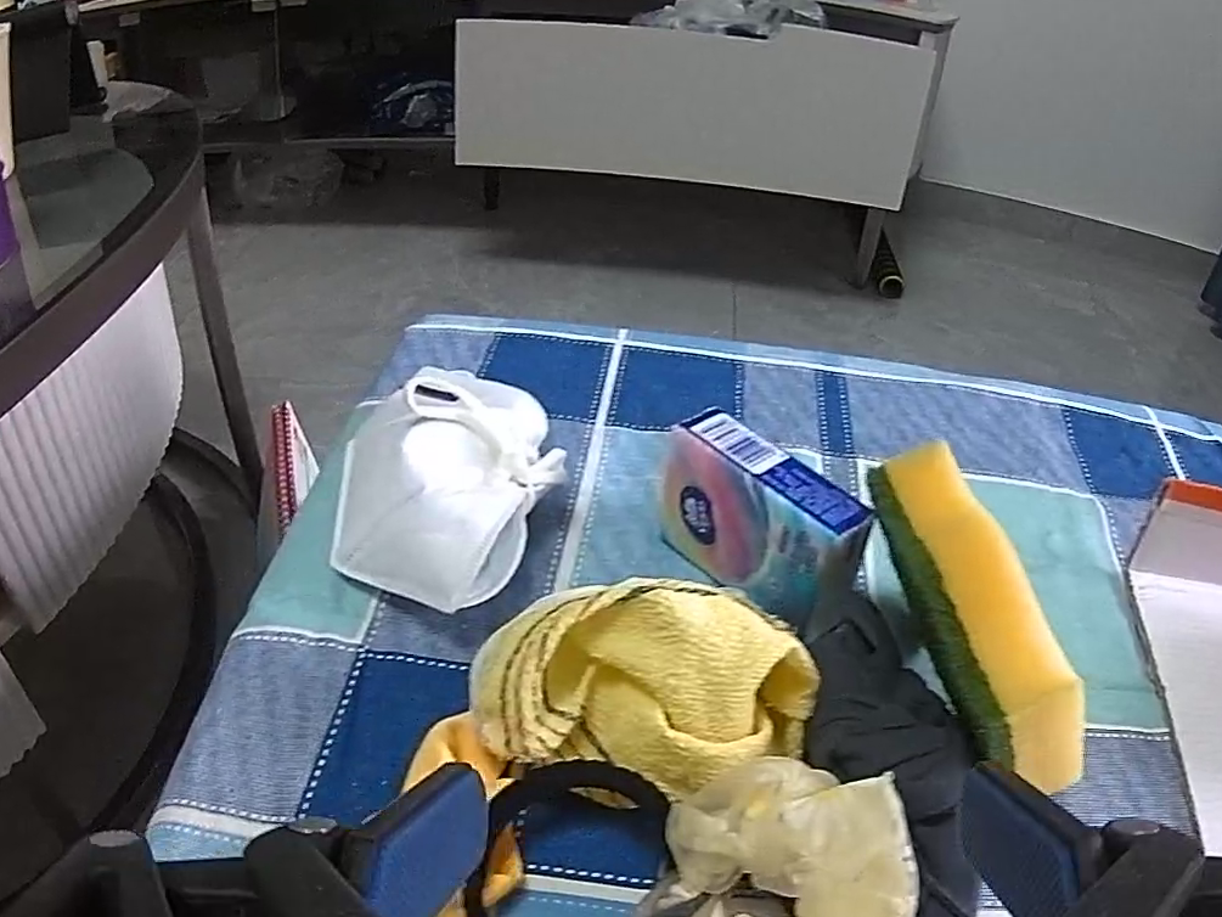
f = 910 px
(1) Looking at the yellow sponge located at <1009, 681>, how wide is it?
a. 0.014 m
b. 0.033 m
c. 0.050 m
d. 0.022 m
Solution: b
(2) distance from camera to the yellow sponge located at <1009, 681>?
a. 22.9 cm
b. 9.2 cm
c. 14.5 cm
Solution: a
